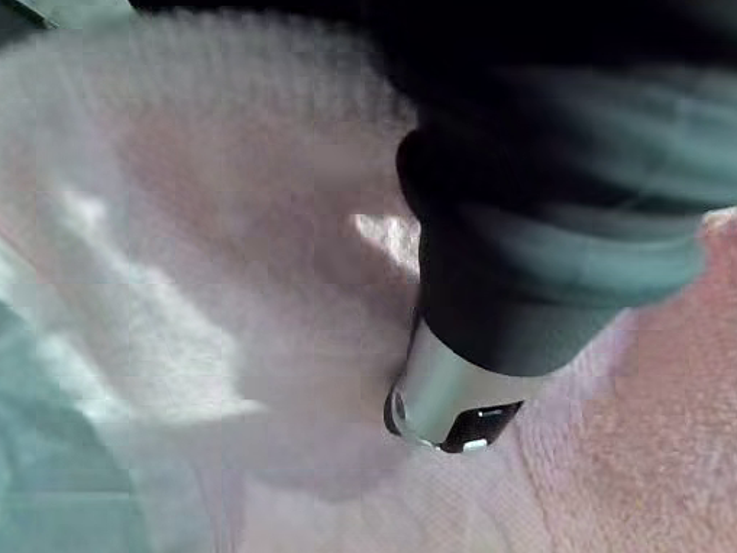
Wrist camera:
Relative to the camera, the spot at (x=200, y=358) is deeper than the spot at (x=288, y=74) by 4.4cm.
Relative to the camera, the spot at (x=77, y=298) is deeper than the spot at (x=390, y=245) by 3.3cm.
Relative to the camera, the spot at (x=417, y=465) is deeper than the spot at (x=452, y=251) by 6.1cm.
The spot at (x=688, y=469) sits 8.8cm from the camera.
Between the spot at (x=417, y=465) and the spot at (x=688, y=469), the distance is 6.4cm.
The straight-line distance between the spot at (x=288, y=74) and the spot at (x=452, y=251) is 4.7cm.
